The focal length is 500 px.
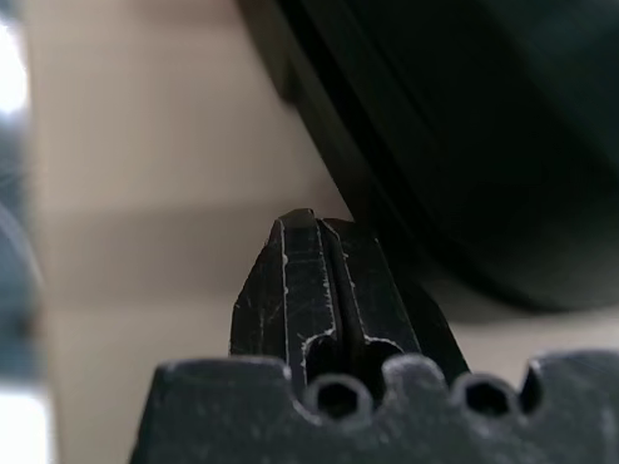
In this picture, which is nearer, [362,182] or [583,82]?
[583,82]

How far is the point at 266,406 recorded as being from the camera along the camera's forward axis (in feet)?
0.160

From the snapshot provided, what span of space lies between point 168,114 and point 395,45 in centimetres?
6.7

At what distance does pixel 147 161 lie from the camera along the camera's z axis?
12.0 centimetres

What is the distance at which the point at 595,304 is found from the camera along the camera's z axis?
111 mm

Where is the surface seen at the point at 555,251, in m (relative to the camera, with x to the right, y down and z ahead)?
(0.041, 0.003, 0.086)

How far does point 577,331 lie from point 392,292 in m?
0.083

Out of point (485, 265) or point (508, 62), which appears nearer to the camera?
point (508, 62)

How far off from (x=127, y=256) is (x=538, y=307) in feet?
0.315

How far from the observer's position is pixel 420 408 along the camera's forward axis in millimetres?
49

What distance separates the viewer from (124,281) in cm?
10.5

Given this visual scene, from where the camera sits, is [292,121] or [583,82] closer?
[583,82]

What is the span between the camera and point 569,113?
0.216 feet

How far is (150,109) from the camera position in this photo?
128 mm

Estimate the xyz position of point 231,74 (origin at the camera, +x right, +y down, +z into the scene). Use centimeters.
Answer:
(-2.3, -4.6, 14.1)

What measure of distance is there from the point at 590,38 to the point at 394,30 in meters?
0.032

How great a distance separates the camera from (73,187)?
0.113 metres

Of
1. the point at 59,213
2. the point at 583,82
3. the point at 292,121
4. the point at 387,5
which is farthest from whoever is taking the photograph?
the point at 292,121

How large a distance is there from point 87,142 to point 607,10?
109 mm

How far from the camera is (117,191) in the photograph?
115mm

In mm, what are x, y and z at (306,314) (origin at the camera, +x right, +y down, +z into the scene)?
(0, 10, 64)

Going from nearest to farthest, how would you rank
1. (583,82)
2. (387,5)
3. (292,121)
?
(583,82) → (387,5) → (292,121)

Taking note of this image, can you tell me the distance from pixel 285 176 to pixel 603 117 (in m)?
0.075
